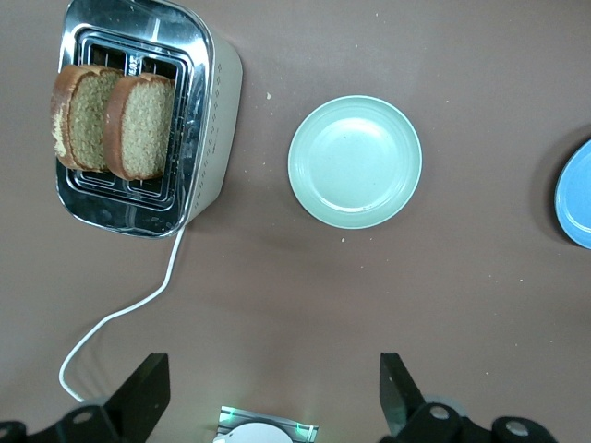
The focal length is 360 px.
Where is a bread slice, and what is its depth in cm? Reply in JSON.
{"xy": [83, 88], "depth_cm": 33.1}
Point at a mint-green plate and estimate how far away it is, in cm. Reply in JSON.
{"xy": [355, 159], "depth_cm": 54.7}
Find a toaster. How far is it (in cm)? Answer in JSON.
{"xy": [136, 37], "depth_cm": 34.4}
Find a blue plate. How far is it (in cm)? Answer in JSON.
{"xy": [573, 189], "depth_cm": 54.6}
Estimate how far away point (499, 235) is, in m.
0.58
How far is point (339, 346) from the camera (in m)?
0.65
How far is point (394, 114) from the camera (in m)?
0.51
